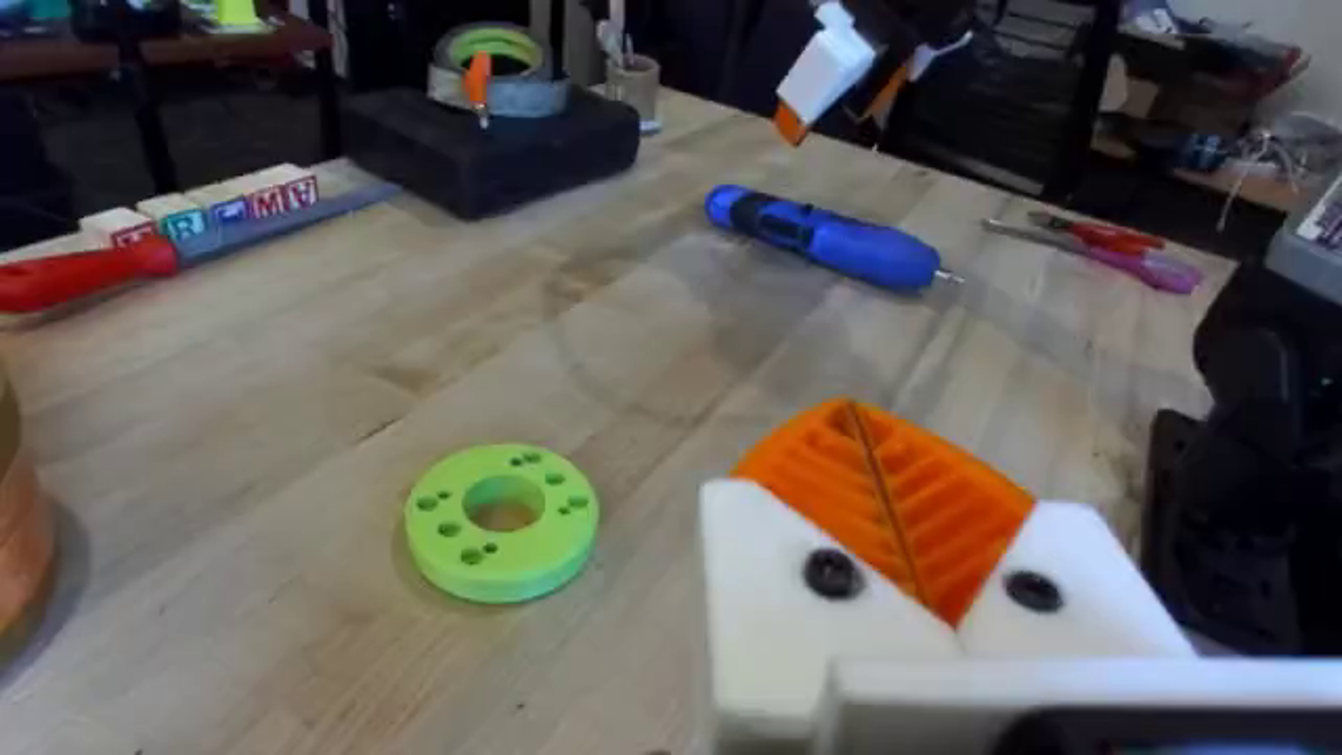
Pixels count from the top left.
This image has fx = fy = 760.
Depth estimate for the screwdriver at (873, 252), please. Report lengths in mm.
613mm, roughly.

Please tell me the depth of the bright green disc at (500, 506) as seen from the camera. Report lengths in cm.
Roughly 37.5cm.

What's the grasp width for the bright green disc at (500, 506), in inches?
That'd be about 3.3in.

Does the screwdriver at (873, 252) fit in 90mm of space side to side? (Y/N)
Y

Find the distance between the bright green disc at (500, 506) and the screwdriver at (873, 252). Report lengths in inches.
I'd say 15.0in.

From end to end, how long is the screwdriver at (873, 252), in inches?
Best guess, 9.2in.

